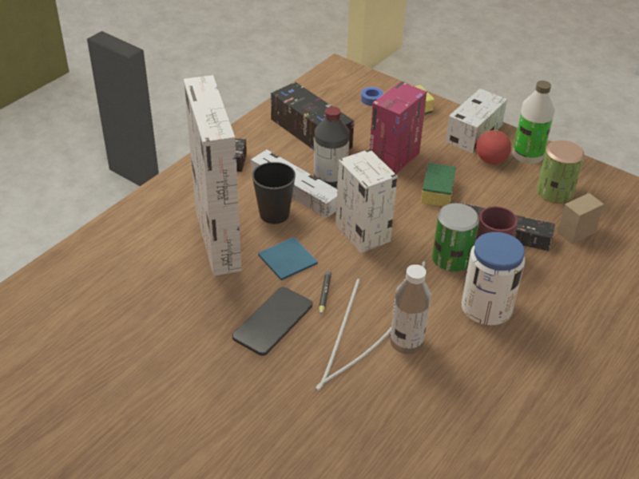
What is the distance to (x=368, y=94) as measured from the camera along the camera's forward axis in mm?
2058

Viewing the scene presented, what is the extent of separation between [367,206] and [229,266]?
0.27m

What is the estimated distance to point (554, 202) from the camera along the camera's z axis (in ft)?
5.85

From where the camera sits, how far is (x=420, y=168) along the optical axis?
1.87 metres

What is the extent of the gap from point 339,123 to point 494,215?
350 millimetres

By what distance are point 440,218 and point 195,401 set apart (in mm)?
537

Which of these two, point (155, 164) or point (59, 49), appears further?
point (59, 49)

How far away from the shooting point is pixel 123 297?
156.9 centimetres

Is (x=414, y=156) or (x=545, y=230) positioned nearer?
(x=545, y=230)

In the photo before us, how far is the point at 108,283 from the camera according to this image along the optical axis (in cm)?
159.4

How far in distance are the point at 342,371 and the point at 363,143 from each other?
2.096 feet

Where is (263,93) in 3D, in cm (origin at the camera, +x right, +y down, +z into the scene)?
(-23.9, -62.3, 376.9)

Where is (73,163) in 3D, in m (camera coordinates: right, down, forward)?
(-0.937, -0.291, 3.380)

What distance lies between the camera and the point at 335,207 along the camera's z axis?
5.730 ft

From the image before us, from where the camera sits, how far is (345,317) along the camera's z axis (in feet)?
5.05

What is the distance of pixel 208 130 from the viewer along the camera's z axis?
4.699 ft
